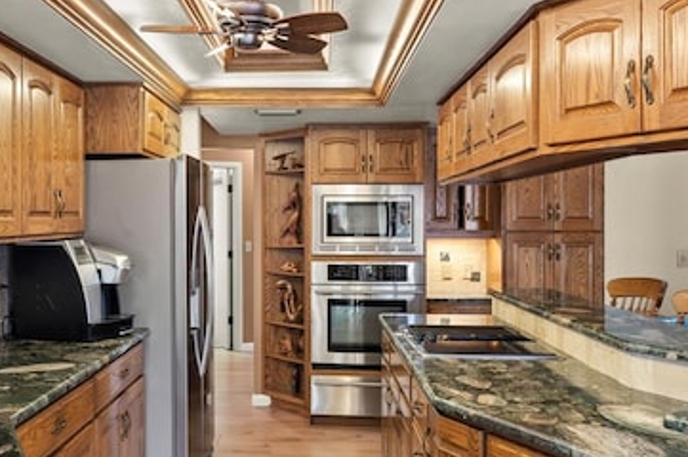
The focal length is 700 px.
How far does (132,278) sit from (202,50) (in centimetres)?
120

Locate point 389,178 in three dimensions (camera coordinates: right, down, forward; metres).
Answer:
(0.31, -0.36, 5.07)

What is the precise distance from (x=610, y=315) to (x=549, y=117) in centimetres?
99

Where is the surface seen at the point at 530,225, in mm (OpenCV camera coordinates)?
(1259, -23, 5043)

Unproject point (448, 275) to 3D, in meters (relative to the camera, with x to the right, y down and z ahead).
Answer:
(0.75, 0.34, 5.36)

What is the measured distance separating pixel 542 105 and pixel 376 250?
2.71 metres

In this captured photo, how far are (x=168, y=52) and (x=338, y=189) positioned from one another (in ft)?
6.35

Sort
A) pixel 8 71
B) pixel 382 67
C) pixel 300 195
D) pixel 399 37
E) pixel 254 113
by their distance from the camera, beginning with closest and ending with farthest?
pixel 8 71
pixel 399 37
pixel 382 67
pixel 254 113
pixel 300 195

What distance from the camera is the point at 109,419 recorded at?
9.35 feet

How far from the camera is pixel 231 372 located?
654 centimetres

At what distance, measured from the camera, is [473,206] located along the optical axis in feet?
17.0

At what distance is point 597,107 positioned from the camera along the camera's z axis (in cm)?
221

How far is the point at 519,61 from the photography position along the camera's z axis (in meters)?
2.60

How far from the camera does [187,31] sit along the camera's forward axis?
2.37 metres

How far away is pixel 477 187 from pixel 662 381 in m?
3.09

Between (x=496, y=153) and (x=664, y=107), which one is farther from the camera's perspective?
(x=496, y=153)

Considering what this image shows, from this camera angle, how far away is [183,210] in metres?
3.51

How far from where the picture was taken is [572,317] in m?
2.85

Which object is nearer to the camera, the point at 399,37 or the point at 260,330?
the point at 399,37

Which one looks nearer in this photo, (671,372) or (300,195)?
(671,372)

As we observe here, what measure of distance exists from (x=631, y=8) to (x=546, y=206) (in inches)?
120

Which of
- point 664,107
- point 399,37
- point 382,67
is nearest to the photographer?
point 664,107

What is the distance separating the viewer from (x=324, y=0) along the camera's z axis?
8.83 feet
